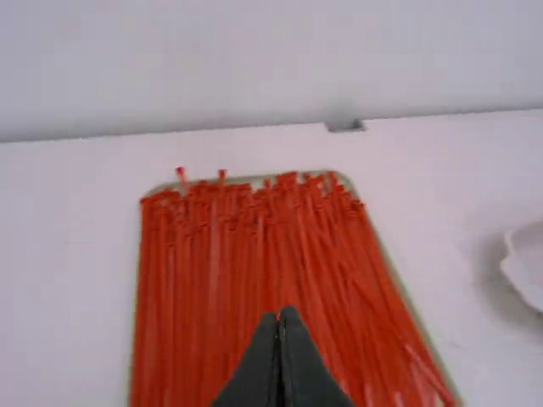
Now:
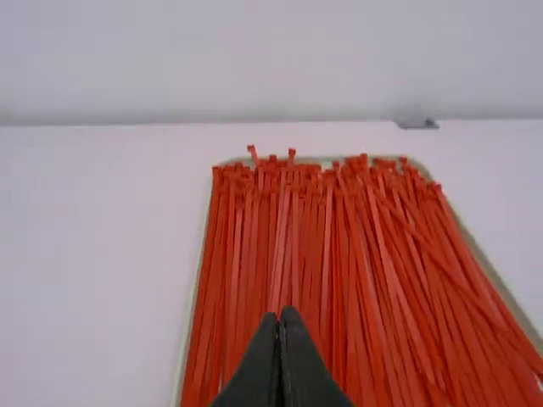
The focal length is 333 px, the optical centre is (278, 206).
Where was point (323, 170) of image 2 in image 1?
[254, 190]
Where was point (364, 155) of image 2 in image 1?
[294, 173]
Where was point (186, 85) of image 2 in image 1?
[102, 96]
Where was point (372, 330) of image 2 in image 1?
hidden
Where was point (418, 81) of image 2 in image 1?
[345, 85]
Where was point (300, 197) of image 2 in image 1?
[232, 229]
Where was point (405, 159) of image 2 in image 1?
[332, 174]
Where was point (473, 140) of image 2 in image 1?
[395, 144]
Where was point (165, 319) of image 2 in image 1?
[103, 382]
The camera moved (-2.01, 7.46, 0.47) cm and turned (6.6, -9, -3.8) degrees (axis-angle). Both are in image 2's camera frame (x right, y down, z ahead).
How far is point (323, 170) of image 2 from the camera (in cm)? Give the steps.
Same point in image 1: (254, 190)
Lens distortion: small
With the camera's turn undone = (254, 190) rotated by (-6.6, 9, 3.8) degrees = (306, 229)
Parallax in y = 229 − 170 = 59 px
Pixels from centre = 229 − 206 = 23 px
Depth = (focal length × move down − pixels from centre × move ahead) / parallax = (333 × 7.46 − 23 × 0.47) / 59 = (2484.18 − 10.81) / 59 = 2473.37 / 59 = 41.9 cm
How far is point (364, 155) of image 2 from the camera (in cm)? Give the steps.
Same point in image 1: (294, 173)
Lens distortion: small
With the camera's turn undone = (294, 173) rotated by (-6.6, 9, 3.8) degrees = (348, 214)
Parallax in y = 214 − 155 = 59 px
Pixels from centre = 214 − 206 = 8 px
Depth = (focal length × move down − pixels from centre × move ahead) / parallax = (333 × 7.46 − 8 × 0.47) / 59 = (2484.18 − 3.76) / 59 = 2480.42 / 59 = 42.0 cm
